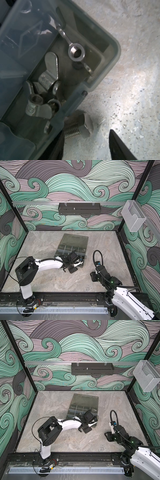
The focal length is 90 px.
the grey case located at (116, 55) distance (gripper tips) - 78 millimeters.
